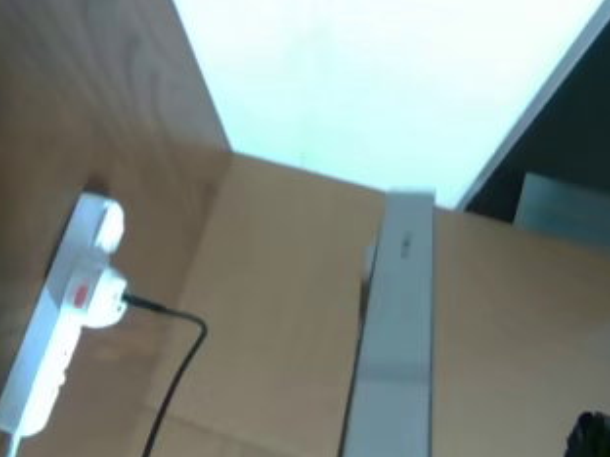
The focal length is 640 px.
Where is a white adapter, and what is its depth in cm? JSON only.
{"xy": [83, 291], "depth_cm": 51.0}
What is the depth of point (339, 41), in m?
0.60
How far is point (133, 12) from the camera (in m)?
0.55
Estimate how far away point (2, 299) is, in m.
0.47
